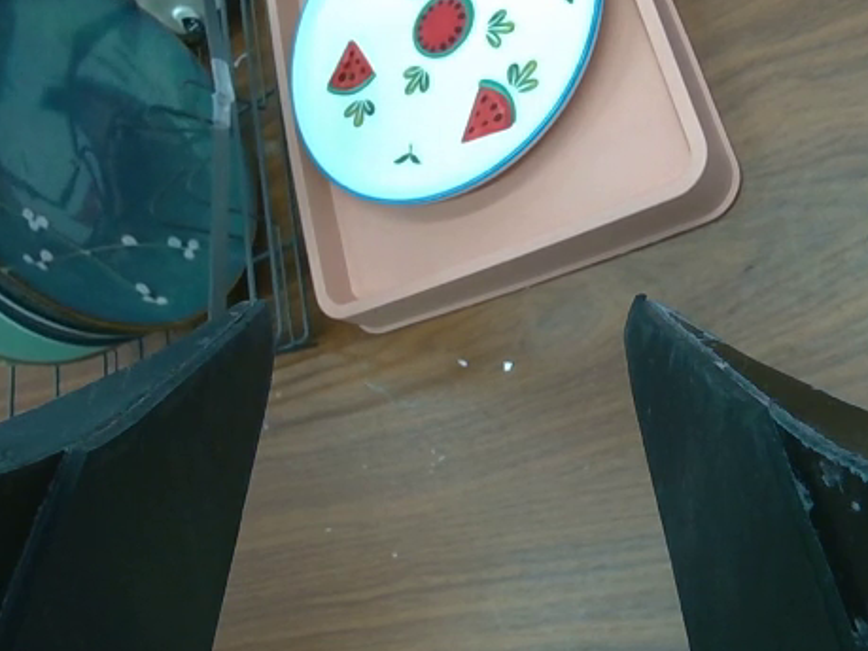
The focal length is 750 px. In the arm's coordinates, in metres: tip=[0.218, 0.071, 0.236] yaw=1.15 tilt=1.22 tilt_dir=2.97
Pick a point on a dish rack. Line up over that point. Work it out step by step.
Dish rack: at (260, 110)
Where the gripper would land: (729, 382)
Error right in the picture ≈ -0.303 m
Error up in the picture ≈ 0.200 m
Picture right, in the arm's axes = (cos(yaw), sin(yaw)) = (cos(1.15), sin(1.15)) = (0.408, 0.913)
Picture up, in the arm's axes = (-sin(yaw), cos(yaw)) = (-0.913, 0.408)
Move = error right × picture right + error up × picture up = -0.303 × (0.408, 0.913) + 0.200 × (-0.913, 0.408) = (-0.306, -0.195) m
Goal = tip + move = (0.218, 0.071) + (-0.306, -0.195) = (-0.088, -0.124) m
Length of the move = √((-0.306)² + (-0.195)²) = 0.363 m
Lined up before moving (within 0.02 m)? 0.363 ≥ 0.02, so no
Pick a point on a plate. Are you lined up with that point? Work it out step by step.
Plate: at (452, 8)
Where the gripper would land: (729, 382)
Error right in the picture ≈ -0.123 m
Error up in the picture ≈ 0.209 m
Picture right, in the arm's axes = (cos(yaw), sin(yaw)) = (cos(1.15), sin(1.15)) = (0.408, 0.913)
Picture up, in the arm's axes = (-sin(yaw), cos(yaw)) = (-0.913, 0.408)
Move = error right × picture right + error up × picture up = -0.123 × (0.408, 0.913) + 0.209 × (-0.913, 0.408) = (-0.241, -0.027) m
Goal = tip + move = (0.218, 0.071) + (-0.241, -0.027) = (-0.023, 0.044) m
Length of the move = √((-0.241)² + (-0.027)²) = 0.243 m
Lined up (within 0.02 m)? 0.243 ≥ 0.02, so no
